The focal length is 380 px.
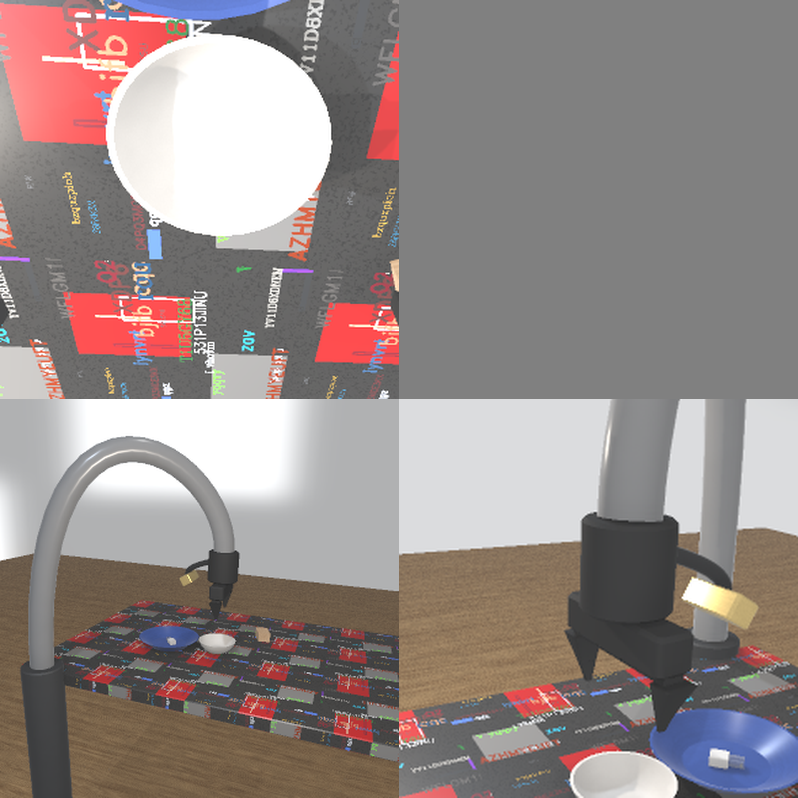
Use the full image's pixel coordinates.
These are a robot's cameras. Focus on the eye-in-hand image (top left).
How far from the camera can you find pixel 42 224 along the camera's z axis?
9.15 inches

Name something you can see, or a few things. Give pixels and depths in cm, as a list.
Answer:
- bowl (219, 135): 18.3 cm

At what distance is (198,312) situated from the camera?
266mm

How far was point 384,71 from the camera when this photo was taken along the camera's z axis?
0.522ft

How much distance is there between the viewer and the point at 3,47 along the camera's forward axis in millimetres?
173

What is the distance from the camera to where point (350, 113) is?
17.3 cm

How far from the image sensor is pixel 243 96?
0.558 feet
